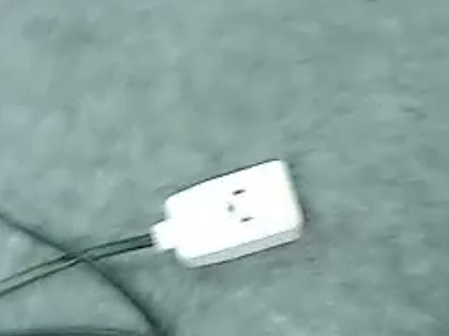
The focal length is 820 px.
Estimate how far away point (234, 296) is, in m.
0.333
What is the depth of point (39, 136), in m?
0.358
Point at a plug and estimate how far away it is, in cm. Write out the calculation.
Pixel: (238, 214)
Endpoints: (153, 239), (297, 196)
Span in pixels = sqrt((297 - 153)**2 + (239 - 196)**2) = 150 px
Physical span ~ 6.0 cm
Distance = focal length * physical span / span in pixels = 820 * 6.0 / 150 = 32.8 cm
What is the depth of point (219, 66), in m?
0.367
